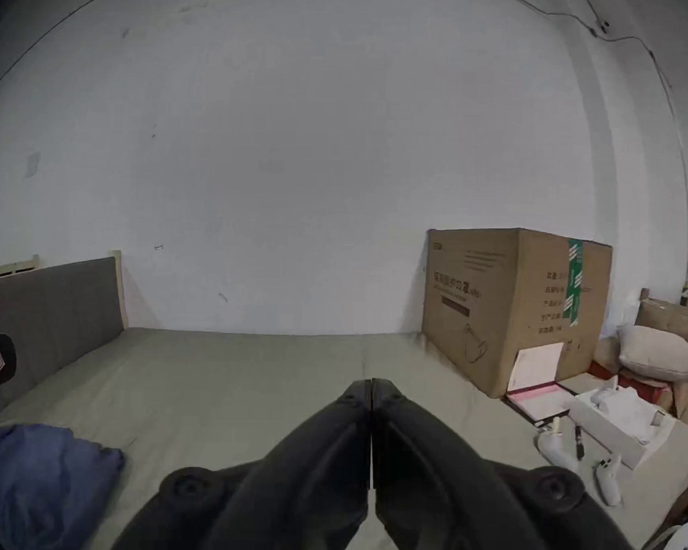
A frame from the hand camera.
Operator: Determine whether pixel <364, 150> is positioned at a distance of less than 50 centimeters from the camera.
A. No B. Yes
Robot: A. No
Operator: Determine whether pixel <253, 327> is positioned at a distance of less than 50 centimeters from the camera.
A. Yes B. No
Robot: B. No
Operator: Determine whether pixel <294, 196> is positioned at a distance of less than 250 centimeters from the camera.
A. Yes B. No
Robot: A. Yes
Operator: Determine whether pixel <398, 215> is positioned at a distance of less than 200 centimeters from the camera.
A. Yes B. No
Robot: A. Yes
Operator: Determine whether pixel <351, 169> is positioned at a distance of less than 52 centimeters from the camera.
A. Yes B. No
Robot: B. No
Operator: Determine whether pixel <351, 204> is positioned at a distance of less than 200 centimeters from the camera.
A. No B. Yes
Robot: B. Yes
